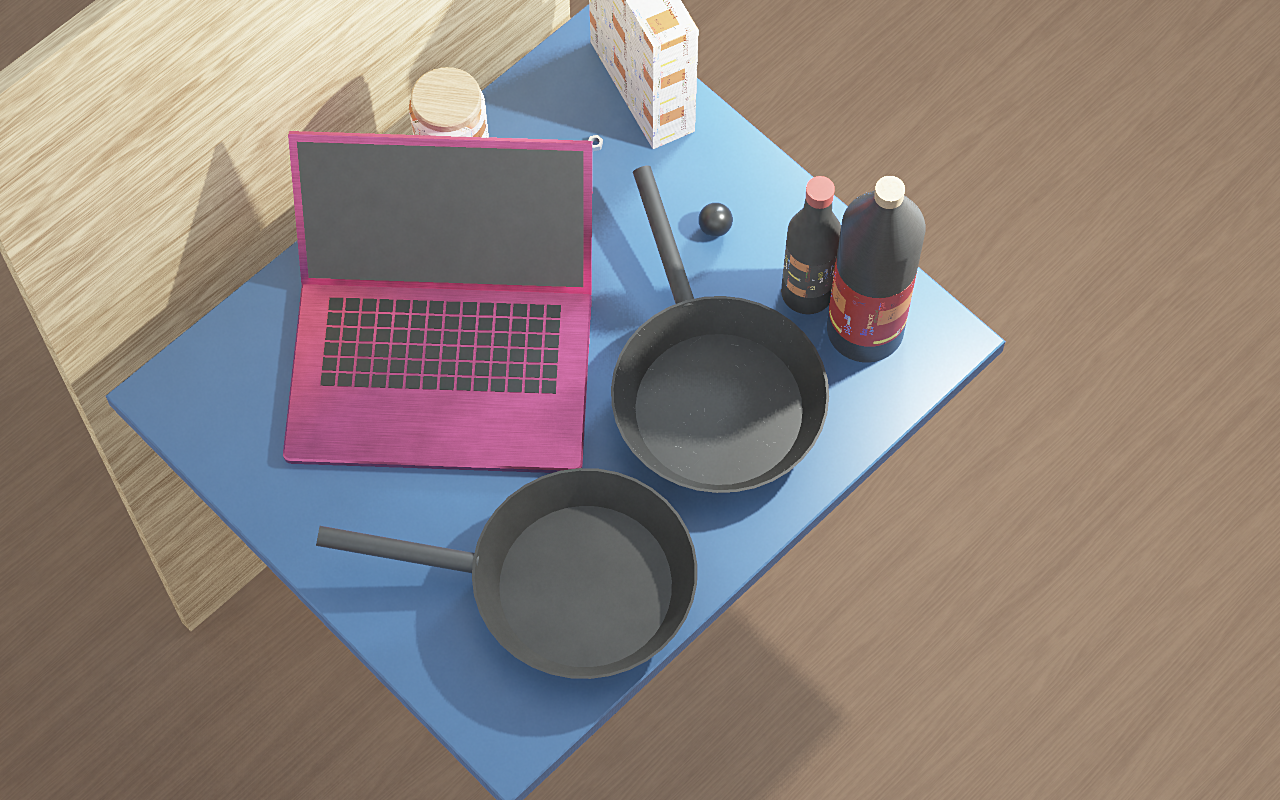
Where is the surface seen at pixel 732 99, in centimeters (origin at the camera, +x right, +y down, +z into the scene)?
(14.9, -48.3, 395.3)

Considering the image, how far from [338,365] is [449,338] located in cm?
12.8

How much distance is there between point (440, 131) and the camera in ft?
9.01

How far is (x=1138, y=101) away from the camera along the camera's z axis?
12.958 feet

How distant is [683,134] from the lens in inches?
113.70

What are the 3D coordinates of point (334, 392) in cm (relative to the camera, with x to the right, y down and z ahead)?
(-34.0, -0.8, 273.6)

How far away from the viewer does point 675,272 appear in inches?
108.52

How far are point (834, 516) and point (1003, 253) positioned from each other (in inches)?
20.63

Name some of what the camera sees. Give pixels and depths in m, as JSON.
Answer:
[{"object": "laptop", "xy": [441, 302], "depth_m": 2.784}, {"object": "ball", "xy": [715, 219], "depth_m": 2.801}]

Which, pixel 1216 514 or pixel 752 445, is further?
pixel 1216 514

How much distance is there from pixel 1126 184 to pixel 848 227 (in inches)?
56.77

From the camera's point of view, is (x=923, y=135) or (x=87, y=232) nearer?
(x=87, y=232)

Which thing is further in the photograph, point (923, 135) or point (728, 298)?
point (923, 135)

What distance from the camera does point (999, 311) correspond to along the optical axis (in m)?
3.79

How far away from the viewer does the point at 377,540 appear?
2604 millimetres

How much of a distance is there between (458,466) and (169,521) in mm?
709

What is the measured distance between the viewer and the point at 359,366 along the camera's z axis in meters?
2.75

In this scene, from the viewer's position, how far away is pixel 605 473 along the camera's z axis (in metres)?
2.66
